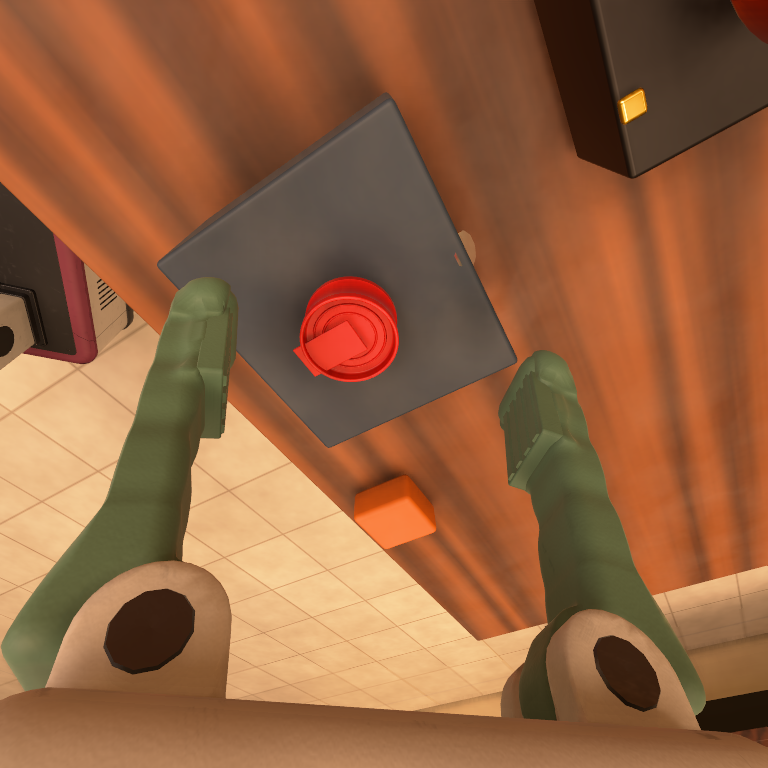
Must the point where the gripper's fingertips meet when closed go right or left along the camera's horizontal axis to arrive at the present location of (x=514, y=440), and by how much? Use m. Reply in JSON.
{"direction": "right", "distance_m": 0.039}

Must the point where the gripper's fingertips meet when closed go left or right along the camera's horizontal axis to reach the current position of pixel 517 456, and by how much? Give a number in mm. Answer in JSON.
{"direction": "right", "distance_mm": 38}

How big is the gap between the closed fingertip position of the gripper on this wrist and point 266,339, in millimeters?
59

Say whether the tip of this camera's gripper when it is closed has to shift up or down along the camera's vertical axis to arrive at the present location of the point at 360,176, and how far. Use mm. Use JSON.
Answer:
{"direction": "up", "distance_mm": 58}

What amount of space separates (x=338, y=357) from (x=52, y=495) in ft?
5.86

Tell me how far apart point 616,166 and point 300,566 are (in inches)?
73.46

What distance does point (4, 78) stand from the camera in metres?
0.17

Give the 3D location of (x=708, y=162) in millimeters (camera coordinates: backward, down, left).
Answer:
(-197, -104, -152)

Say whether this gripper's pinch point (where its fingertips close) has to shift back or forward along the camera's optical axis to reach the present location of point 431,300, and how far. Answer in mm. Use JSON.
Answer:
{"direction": "forward", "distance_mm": 27}

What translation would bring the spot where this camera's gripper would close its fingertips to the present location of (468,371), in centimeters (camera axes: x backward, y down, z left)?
(-4.7, 0.4, -3.8)

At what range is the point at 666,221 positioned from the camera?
21.3 cm

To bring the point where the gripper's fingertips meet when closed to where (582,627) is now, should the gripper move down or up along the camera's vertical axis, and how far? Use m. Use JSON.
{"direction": "down", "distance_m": 0.046}

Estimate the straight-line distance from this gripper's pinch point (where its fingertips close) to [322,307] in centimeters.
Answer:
3.0

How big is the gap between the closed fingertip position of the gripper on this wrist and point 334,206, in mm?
53

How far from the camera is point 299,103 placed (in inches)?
7.12

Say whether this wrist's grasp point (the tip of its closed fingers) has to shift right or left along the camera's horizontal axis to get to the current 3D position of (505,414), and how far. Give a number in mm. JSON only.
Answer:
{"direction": "right", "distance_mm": 41}

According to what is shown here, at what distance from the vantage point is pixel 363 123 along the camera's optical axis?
0.419 feet

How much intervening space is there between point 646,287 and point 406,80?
0.541 feet

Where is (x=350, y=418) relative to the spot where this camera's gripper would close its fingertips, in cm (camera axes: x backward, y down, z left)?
(-6.1, 2.5, 1.4)

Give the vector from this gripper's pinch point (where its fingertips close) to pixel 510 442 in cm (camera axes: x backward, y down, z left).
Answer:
(0.9, 2.6, -3.9)
